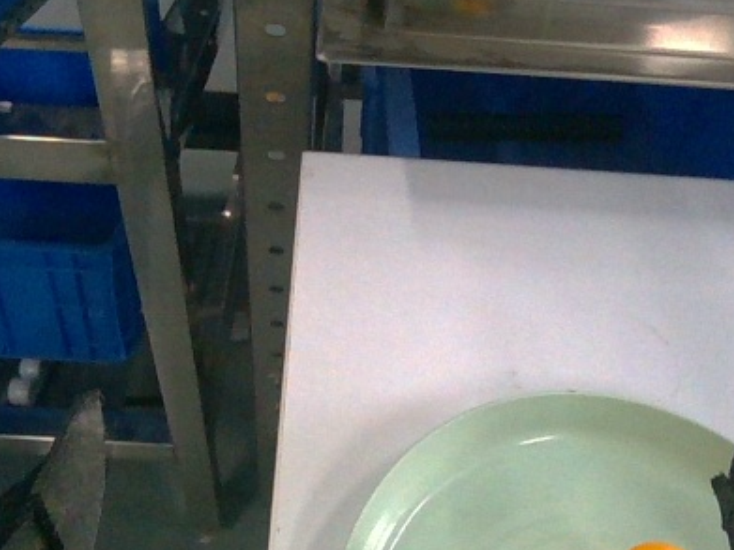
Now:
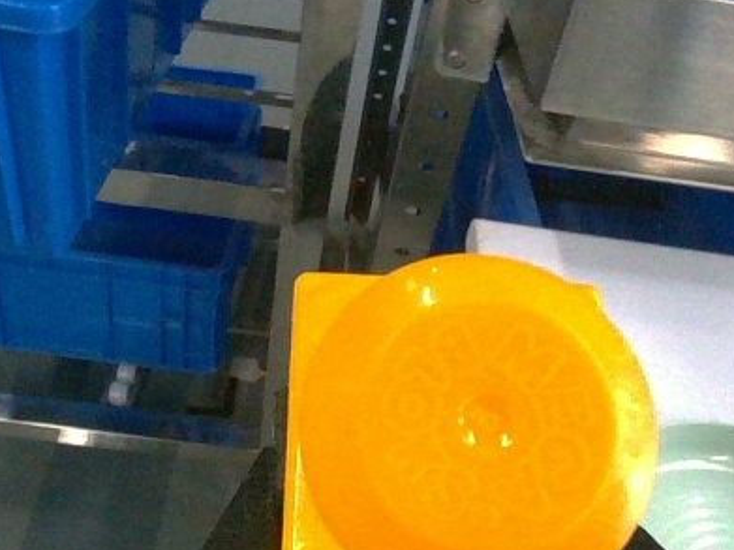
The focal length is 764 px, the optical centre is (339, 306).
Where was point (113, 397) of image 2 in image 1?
[14, 395]
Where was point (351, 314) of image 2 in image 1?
moved
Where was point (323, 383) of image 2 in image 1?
moved
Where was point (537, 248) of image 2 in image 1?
[378, 182]
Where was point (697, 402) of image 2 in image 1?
[570, 367]
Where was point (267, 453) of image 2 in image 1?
on the gripper
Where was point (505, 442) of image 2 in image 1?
moved
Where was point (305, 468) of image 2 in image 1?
moved
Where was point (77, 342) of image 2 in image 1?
out of view
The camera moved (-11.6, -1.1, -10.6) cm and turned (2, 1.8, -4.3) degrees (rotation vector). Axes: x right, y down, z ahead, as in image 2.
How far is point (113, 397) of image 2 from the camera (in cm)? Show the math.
In image 1: (14, 395)
Lens distortion: small
Corrected for the turn = (14, 395) rotated by (-2, -1.8, 4.3) degrees = (-23, 398)
Disparity in x = -23 - 113 = -136 px
Pixels from centre = -23 - 339 = -362 px
Depth = (focal length * move right - pixels from centre * move ahead) / disparity = (764 * (-11.6) - (-362) * (-10.6)) / (-136) = (-8862.4 - 3837.2) / (-136) = -12699.6 / (-136) = 93.4 cm
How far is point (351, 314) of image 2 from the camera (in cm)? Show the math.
In image 1: it moved, so can't triangulate
Estimated depth: about 7.0 cm
